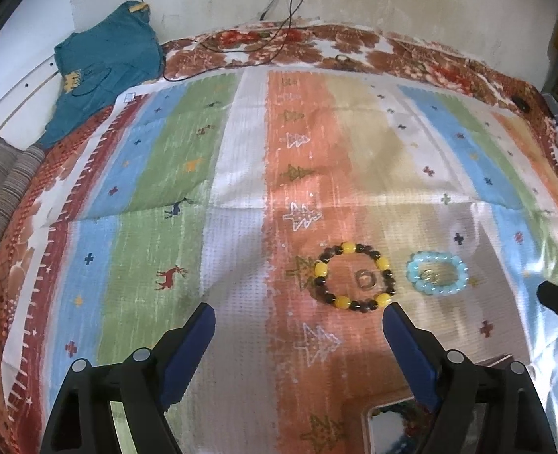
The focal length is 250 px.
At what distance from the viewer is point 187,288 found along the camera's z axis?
21.9 cm

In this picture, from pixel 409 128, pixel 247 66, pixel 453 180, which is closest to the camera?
pixel 453 180

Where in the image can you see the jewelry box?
(393,438)

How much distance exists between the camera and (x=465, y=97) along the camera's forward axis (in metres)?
0.500

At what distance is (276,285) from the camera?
221mm

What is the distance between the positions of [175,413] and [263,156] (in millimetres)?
310

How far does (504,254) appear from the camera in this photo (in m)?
0.222

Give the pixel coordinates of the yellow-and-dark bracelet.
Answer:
[353, 276]

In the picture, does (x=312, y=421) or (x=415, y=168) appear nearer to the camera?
(x=312, y=421)

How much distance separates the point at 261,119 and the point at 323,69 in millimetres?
297

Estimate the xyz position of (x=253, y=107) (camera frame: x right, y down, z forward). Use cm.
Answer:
(-4.7, -20.7, 38.9)

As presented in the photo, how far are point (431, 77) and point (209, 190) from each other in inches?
28.75

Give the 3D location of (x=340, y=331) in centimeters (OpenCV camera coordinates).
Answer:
(5.4, 9.2, 19.8)

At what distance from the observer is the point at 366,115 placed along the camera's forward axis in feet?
1.257

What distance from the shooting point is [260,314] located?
0.670 feet

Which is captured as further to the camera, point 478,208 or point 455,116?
point 455,116

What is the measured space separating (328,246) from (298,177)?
0.328 ft

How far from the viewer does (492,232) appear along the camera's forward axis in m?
0.239

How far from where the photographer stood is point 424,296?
0.687 ft
